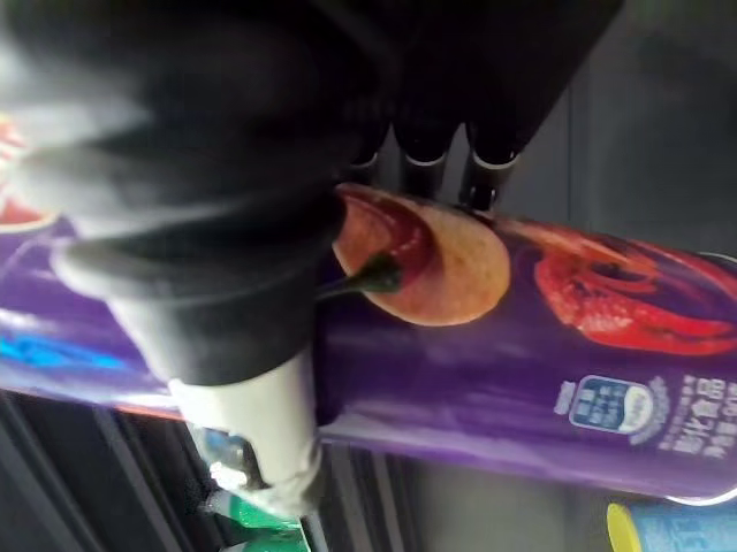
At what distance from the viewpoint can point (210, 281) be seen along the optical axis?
0.051 m

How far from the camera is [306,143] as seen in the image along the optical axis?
0.050 m

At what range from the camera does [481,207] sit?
5.06 inches

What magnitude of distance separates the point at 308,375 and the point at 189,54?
5.6cm

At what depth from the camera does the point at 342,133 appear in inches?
2.16

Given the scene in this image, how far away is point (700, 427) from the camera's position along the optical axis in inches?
3.22

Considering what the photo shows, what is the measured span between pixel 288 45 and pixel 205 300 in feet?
0.119

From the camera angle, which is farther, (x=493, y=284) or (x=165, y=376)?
(x=493, y=284)

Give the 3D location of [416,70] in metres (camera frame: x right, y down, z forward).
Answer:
(0.011, -0.043, 0.068)

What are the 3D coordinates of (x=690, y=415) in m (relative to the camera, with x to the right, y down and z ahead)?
(0.079, 0.030, 0.081)

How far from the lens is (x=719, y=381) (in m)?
0.081

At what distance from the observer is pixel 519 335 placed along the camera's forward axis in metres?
0.082

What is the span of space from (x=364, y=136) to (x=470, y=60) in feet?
0.080

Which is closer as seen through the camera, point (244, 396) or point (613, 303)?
point (244, 396)

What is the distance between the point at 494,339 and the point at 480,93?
55 mm

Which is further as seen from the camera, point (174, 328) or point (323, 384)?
point (323, 384)

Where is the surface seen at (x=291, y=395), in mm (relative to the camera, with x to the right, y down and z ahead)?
(-13, 21, 68)

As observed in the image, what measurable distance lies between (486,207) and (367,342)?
0.079 meters

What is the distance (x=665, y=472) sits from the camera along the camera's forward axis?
84mm

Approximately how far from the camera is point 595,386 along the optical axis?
81 millimetres

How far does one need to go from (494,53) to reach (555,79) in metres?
0.018
